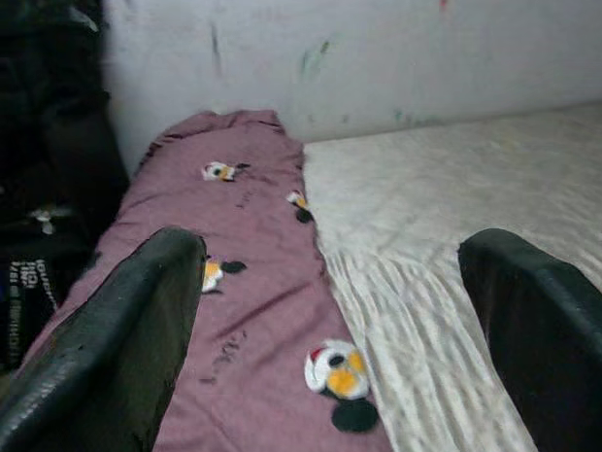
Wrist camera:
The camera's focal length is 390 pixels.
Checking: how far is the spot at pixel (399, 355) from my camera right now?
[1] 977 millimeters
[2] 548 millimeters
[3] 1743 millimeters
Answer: 2
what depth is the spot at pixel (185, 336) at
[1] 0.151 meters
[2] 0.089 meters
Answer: 2
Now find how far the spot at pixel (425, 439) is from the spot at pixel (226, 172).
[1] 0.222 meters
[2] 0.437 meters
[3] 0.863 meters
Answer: 3
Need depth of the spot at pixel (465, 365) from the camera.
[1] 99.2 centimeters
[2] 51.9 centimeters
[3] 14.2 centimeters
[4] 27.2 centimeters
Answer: 2
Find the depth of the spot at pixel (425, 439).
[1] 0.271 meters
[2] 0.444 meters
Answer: 2
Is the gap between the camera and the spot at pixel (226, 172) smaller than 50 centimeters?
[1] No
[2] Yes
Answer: 1
